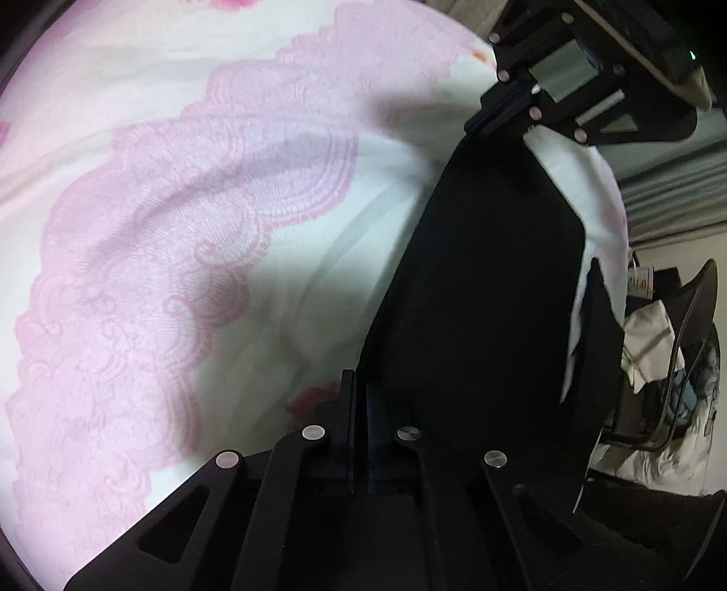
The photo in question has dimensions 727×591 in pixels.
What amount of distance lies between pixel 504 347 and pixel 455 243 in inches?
3.04

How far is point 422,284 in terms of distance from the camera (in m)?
0.15

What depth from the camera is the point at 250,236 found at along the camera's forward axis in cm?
12.5

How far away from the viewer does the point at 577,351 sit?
20.6 centimetres

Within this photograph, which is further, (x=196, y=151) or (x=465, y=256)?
(x=465, y=256)

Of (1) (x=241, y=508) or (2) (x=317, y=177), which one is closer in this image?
(1) (x=241, y=508)

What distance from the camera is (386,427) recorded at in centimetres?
8.3

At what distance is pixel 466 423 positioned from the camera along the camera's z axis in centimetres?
15.7

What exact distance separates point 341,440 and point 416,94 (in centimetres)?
22.8

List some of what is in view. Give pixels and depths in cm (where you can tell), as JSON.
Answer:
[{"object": "bed sheet", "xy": [181, 227], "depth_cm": 11.3}, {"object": "dark chair", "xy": [690, 328]}]

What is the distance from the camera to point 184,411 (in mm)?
110

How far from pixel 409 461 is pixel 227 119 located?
7.29 inches

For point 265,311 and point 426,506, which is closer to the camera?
point 426,506

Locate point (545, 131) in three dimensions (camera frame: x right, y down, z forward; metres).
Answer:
(0.218, -0.210, 0.219)

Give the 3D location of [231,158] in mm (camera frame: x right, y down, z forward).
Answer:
(-68, -81, 121)

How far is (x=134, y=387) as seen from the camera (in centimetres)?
10.1

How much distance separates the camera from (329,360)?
0.13 meters

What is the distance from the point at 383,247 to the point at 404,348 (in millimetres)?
55
